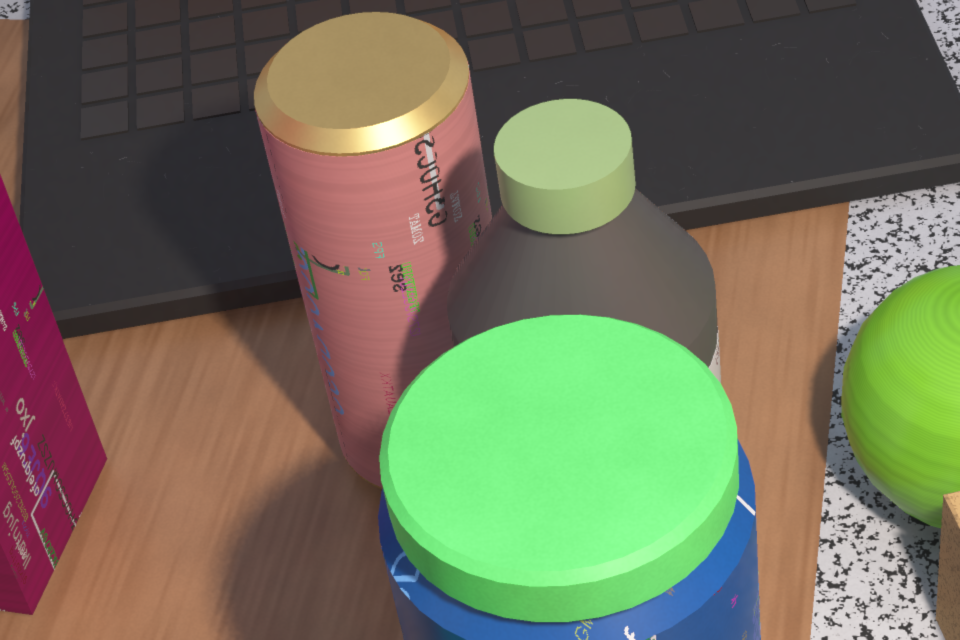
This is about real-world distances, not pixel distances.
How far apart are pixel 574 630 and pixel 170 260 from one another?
288 mm

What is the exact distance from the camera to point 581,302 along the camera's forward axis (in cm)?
45.6

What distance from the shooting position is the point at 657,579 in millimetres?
388

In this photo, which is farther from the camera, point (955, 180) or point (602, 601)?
point (955, 180)

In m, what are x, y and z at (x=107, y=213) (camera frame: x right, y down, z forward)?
(-0.119, -0.034, 0.664)

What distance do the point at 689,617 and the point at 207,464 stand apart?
0.24 m

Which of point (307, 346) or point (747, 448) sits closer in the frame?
point (747, 448)

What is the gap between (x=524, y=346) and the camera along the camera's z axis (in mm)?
423

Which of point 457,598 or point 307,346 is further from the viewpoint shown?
point 307,346

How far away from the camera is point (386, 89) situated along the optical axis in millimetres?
496

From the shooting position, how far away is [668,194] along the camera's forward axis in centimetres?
63.9

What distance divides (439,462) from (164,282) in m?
0.25

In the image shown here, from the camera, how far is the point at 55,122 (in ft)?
2.30

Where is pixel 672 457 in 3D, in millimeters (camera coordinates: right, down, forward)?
(37, 26, 397)

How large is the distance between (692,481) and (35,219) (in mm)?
335

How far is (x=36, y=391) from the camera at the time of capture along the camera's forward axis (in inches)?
21.91

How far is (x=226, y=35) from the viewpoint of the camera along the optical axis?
28.43 inches

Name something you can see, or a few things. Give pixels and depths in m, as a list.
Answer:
- jar (568,491): 0.394 m
